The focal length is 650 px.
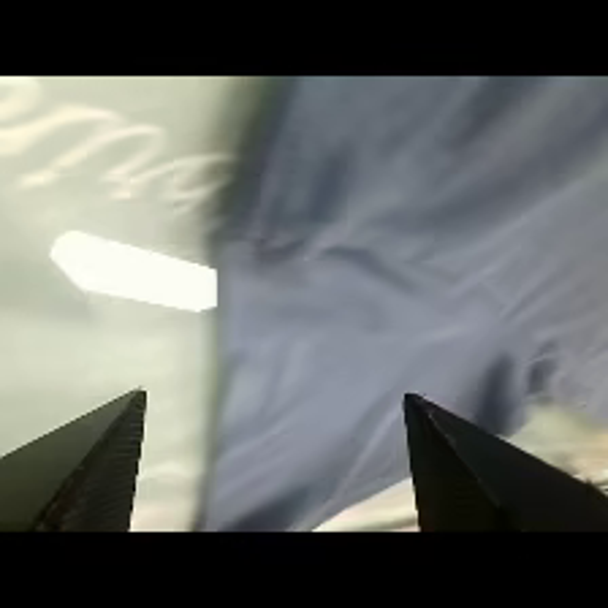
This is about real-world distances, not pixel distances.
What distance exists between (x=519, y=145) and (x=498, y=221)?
31mm

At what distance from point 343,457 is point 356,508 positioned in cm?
7.4

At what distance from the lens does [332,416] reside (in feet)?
0.961

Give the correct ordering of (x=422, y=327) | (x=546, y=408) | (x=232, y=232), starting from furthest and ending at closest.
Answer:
(x=546, y=408)
(x=422, y=327)
(x=232, y=232)

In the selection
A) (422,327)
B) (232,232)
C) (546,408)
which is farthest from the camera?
(546,408)

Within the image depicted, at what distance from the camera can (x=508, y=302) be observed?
0.950 ft

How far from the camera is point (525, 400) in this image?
1.261ft

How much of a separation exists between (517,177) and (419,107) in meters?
0.062

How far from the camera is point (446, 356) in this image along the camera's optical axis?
30.0cm

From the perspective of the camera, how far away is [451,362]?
0.306 m

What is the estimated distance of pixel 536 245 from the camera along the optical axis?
268mm

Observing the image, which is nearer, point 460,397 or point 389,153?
point 389,153

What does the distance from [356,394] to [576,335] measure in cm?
14.0

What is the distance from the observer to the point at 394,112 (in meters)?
0.183

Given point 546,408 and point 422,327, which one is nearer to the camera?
point 422,327

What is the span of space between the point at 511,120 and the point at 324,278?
0.078 metres

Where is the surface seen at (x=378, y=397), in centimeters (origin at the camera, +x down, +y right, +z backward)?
(3.8, 4.4, -29.9)

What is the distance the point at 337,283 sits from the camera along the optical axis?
227 mm

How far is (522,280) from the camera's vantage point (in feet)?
0.928

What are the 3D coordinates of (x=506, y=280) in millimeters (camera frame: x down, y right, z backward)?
(-14, 95, -277)

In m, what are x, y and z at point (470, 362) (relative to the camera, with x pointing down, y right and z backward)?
(0.023, 0.090, -0.314)

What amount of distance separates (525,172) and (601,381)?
254 mm

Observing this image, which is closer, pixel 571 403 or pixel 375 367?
pixel 375 367
